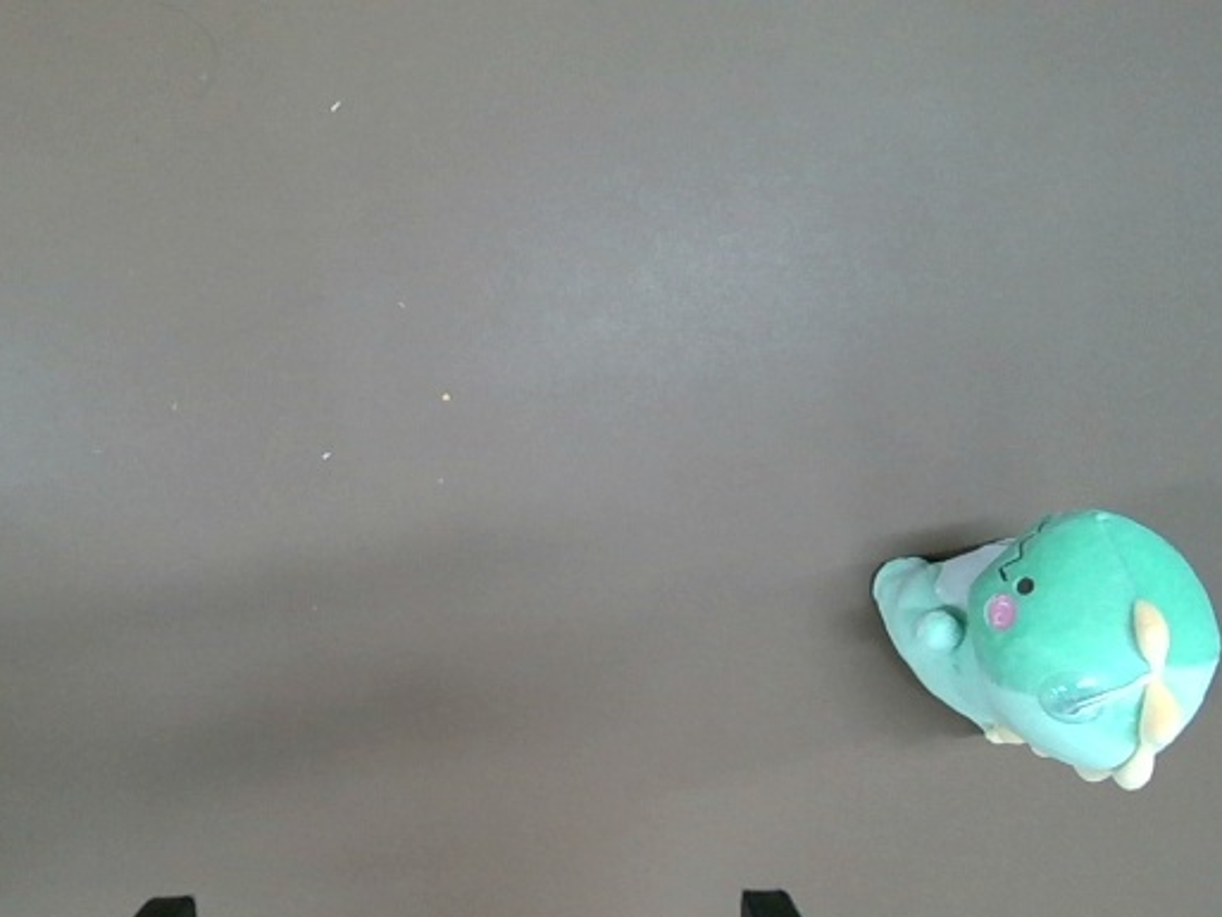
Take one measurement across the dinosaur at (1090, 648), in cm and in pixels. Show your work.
Real span: about 13.2 cm
Opposite edges: (962, 555), (1189, 720)
Span in pixels = sqrt((1189 - 962)^2 + (720 - 555)^2) = 281 px
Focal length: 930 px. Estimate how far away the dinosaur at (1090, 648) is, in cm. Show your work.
Distance = focal length * real span / span in pixels = 930 * 13.2 / 281 = 43.7 cm
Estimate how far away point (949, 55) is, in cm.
51.9
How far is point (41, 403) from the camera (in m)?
0.569
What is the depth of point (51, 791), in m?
0.622
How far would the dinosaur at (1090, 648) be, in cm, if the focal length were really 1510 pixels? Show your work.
Distance = focal length * real span / span in pixels = 1510 * 13.2 / 281 = 70.9 cm
